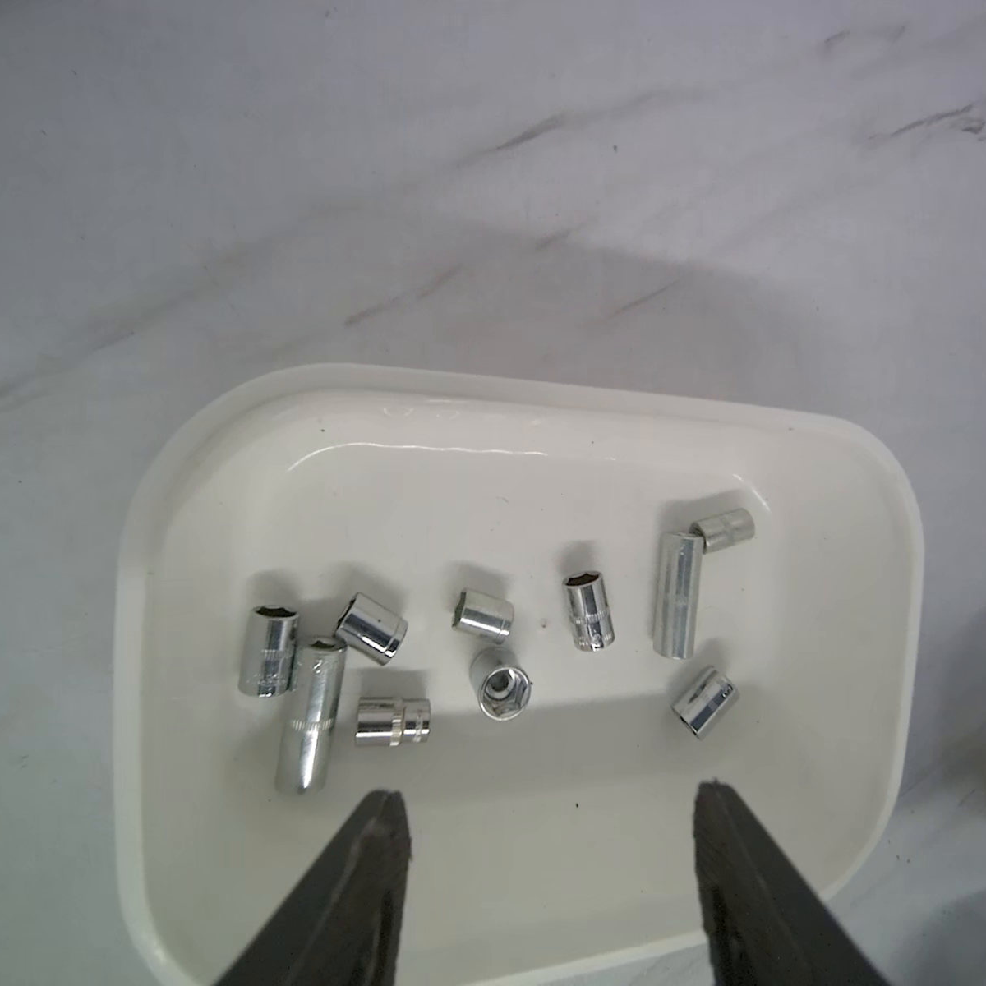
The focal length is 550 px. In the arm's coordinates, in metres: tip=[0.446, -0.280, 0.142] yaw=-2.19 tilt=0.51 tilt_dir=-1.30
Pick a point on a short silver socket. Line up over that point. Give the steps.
Short silver socket: at (484, 614)
Going straight down, the gripper lands at: (422, 612)
Gap right in the image: about 0.023 m
Gap up in the image: about -0.002 m
Image right, in the arm's axes = (cos(yaw), sin(yaw)) = (cos(-2.19), sin(-2.19)) = (-0.580, -0.814)
Image up, in the arm's axes = (-sin(yaw), cos(yaw)) = (0.814, -0.580)
Move = gap right * image right + gap up * image up = 0.023 * (-0.580, -0.814) + (-0.002) * (0.814, -0.580) = (-0.015, -0.018) m
New position = tip + move = (0.446, -0.280) + (-0.015, -0.018) = (0.431, -0.298) m
Distance to move = sqrt((-0.015)^2 + (-0.018)^2) = 0.023 m
Lined up already (within 0.02 m)? 0.023 >= 0.02, so no
